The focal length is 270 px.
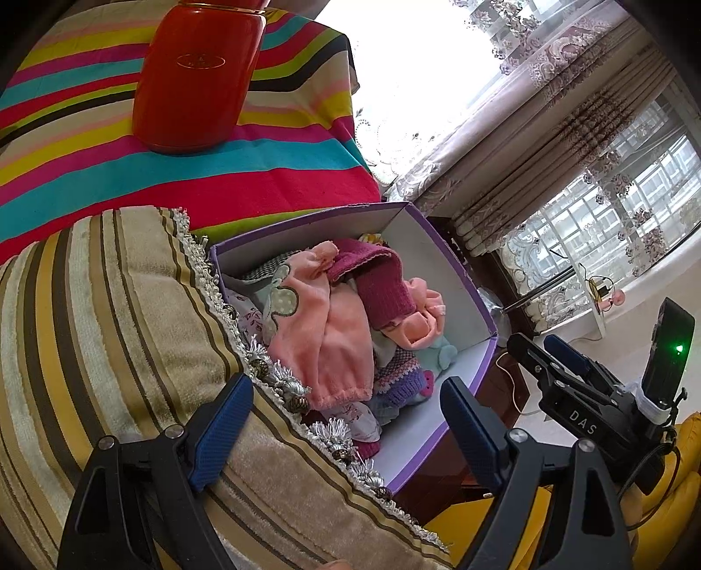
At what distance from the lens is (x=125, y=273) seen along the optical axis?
0.096m

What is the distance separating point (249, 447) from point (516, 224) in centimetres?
172.6

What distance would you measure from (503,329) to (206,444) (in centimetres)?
177.4

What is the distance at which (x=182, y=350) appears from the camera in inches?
3.83

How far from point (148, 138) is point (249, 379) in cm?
27.4

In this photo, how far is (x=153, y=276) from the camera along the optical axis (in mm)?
107

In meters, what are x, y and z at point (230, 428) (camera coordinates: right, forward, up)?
(-0.041, 0.081, -0.045)

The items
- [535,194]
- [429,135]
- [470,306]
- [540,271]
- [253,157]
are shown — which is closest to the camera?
[253,157]

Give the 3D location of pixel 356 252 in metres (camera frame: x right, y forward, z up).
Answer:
(0.009, 0.277, 0.050)

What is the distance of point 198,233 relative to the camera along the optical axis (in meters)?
0.196

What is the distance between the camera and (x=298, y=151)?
1.034ft

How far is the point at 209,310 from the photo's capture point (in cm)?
12.5

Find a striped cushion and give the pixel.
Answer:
[109,328]

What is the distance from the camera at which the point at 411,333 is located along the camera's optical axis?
29.4 cm

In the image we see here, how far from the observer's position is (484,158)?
0.971 metres

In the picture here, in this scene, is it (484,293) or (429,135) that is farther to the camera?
(484,293)

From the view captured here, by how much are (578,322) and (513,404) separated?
25.91 inches

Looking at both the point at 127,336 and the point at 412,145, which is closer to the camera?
the point at 127,336
